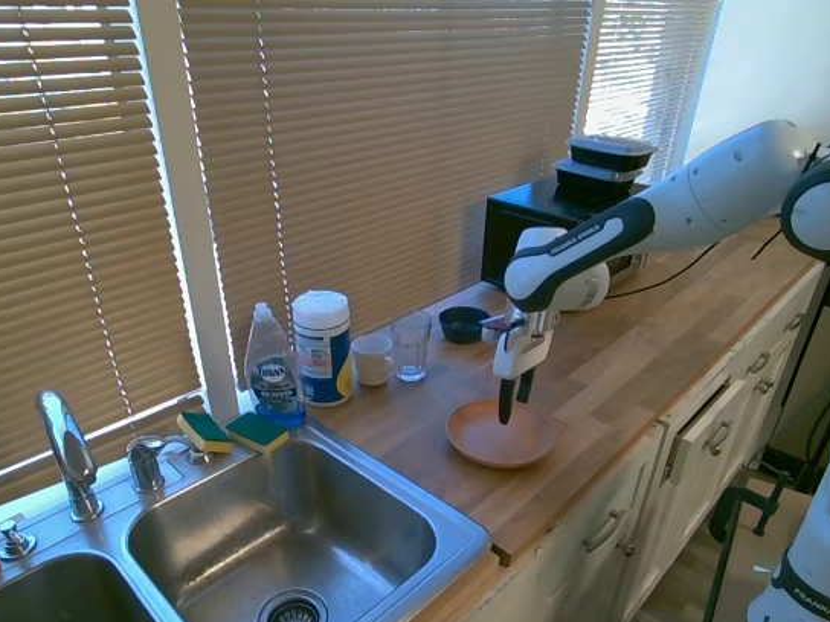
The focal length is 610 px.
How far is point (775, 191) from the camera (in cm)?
69.6
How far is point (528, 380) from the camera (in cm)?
116.0
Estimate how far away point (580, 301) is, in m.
0.96
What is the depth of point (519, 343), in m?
1.03
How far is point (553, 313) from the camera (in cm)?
106.1
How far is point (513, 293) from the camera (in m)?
0.94
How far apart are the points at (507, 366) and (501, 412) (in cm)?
11.4
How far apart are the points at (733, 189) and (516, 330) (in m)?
0.40
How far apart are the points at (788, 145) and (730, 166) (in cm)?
5.7
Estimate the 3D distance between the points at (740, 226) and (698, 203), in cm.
5.9
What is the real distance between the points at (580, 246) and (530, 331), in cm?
24.1
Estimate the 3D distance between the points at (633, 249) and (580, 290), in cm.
13.9
